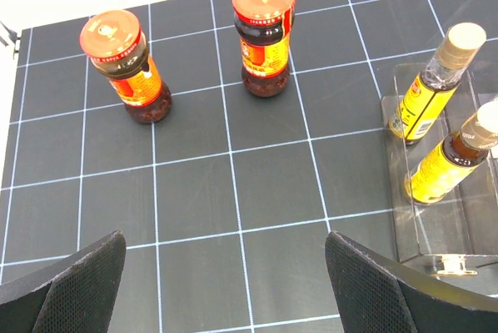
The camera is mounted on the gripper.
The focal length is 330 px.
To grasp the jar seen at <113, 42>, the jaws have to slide left.
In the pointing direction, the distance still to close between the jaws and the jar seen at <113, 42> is 264 mm.
